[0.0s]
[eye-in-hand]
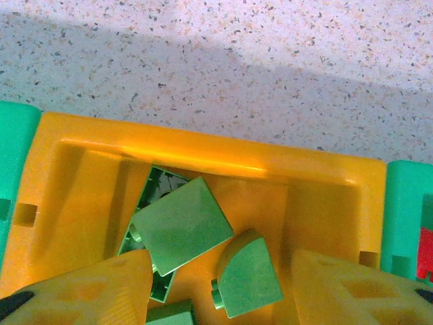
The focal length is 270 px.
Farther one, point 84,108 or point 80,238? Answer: Point 84,108
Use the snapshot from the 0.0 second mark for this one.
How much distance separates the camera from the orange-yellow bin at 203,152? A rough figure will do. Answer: 9 cm
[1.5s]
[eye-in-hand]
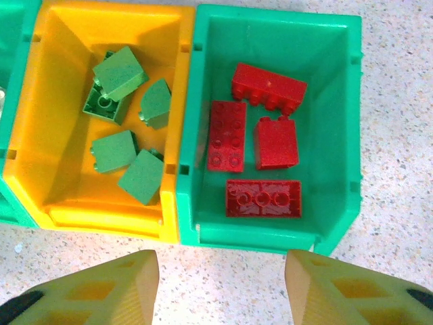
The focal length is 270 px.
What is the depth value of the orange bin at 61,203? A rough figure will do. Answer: 22 cm
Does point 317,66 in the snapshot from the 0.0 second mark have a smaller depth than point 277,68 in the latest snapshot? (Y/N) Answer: Y
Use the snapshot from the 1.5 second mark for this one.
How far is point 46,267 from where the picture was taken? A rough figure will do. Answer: 25 cm
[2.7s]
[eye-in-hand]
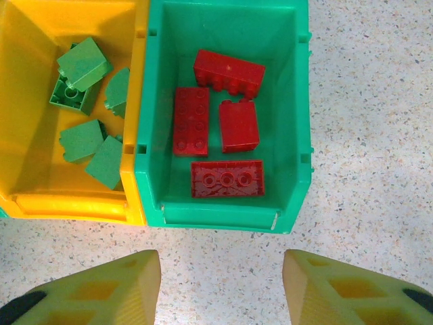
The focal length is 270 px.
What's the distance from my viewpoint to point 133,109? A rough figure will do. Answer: 19 cm
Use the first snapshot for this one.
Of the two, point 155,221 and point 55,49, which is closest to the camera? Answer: Point 155,221
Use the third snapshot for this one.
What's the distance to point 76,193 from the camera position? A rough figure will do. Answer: 23 cm
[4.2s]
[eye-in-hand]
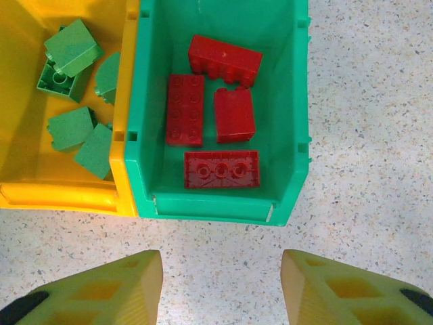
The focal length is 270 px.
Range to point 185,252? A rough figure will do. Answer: 24 cm
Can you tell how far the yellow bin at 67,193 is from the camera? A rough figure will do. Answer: 21 cm
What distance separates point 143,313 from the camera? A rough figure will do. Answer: 7 cm
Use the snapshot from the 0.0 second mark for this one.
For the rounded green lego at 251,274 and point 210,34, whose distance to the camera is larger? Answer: Point 210,34
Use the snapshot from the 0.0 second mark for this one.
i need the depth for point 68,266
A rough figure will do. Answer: 11 cm
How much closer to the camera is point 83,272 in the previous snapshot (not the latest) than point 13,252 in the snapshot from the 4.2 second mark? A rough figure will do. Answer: 17 cm
